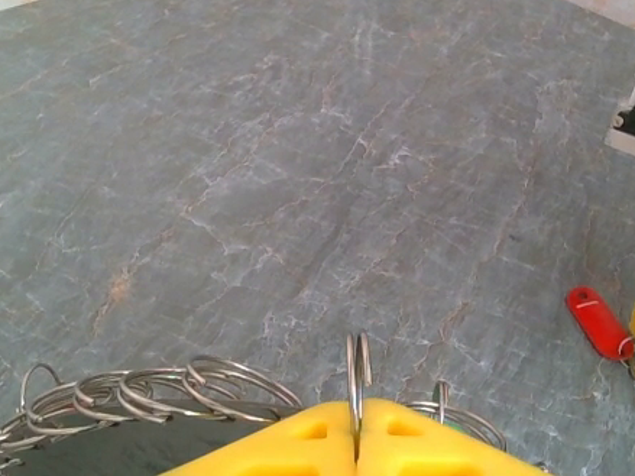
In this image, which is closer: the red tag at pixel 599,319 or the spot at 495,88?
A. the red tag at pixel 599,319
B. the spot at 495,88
A

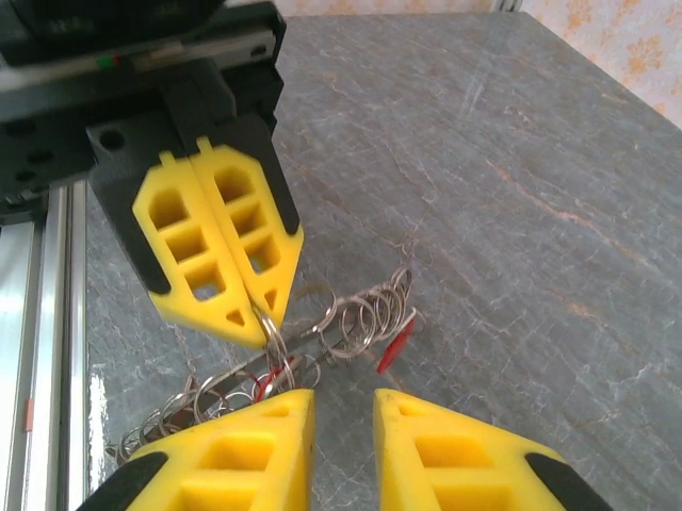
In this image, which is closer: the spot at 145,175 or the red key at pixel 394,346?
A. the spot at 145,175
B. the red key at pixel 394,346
A

